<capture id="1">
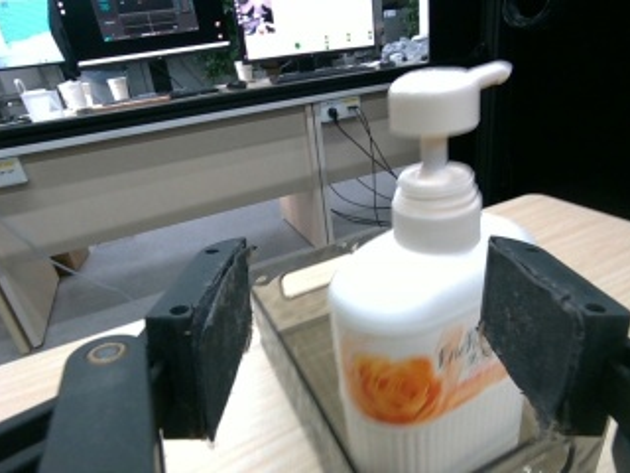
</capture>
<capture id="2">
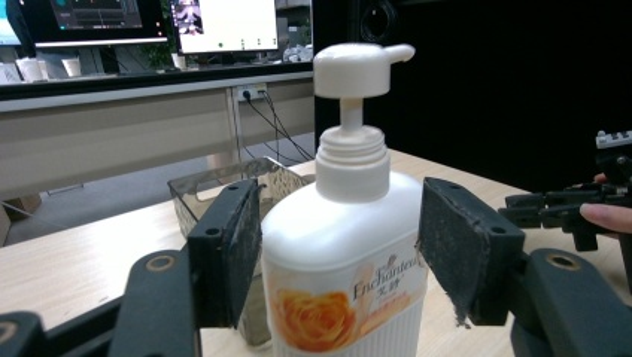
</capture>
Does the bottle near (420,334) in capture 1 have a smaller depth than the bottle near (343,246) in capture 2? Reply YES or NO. NO.
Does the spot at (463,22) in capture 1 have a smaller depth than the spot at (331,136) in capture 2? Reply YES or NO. NO.
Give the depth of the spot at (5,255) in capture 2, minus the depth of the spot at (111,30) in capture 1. -119 centimeters.
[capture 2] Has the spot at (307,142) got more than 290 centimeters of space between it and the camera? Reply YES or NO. NO.
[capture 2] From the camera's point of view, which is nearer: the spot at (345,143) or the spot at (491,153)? The spot at (345,143).
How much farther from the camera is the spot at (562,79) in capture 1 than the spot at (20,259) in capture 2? 77 centimeters.
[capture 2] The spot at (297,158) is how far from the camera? Roughly 213 centimeters.
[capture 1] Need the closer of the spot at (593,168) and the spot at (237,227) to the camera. The spot at (593,168).
